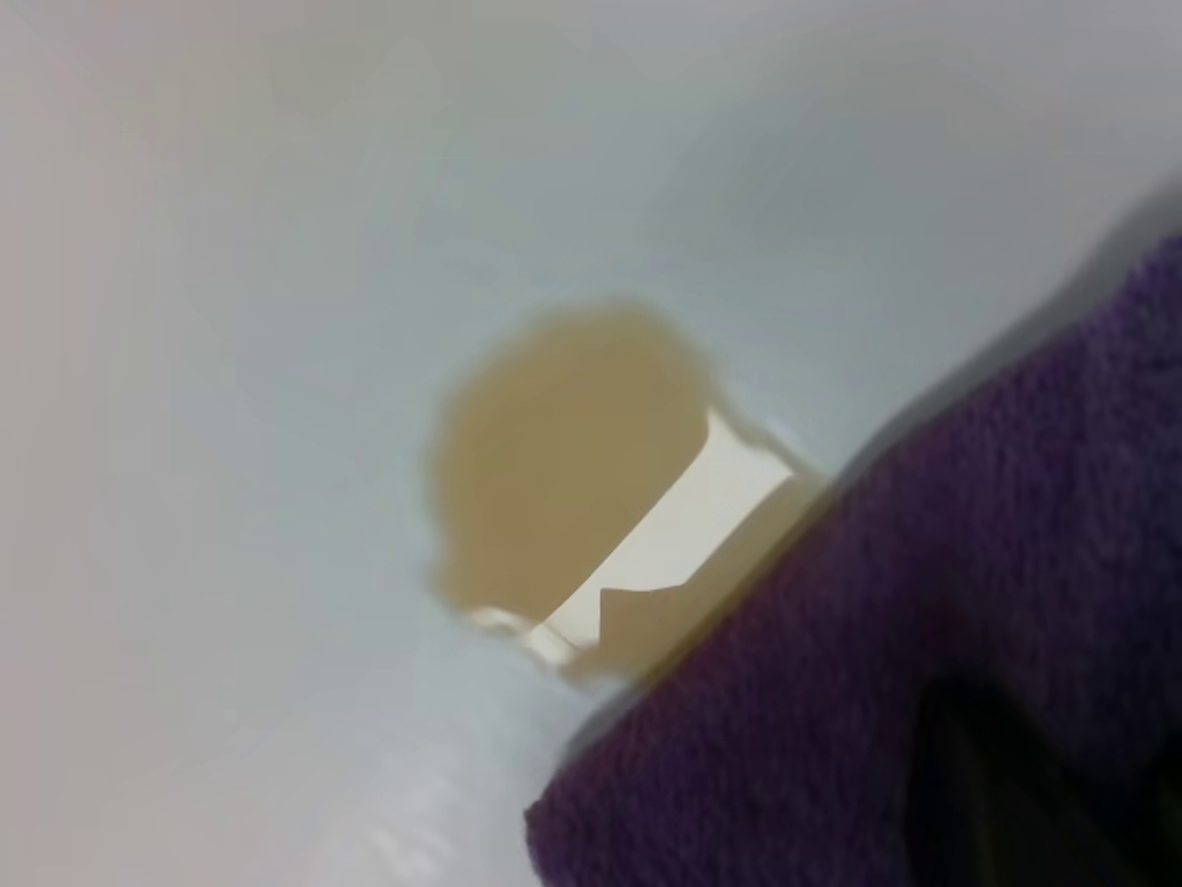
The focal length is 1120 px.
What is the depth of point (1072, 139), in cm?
14.1
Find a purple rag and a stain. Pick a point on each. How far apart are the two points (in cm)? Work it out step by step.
Purple rag: pixel (1003, 553), depth ≈ 12.4 cm
Stain: pixel (614, 507), depth ≈ 15.1 cm
Offset across the image ≈ 4.2 cm
Depth offset = 15.1 - 12.4 = 2.7 cm
Straight-line distance = √(offset across the image² + depth offset²) = √(4.2² + 2.7²) = 5.0 cm
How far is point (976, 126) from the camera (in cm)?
14.2
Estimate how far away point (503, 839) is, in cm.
16.0
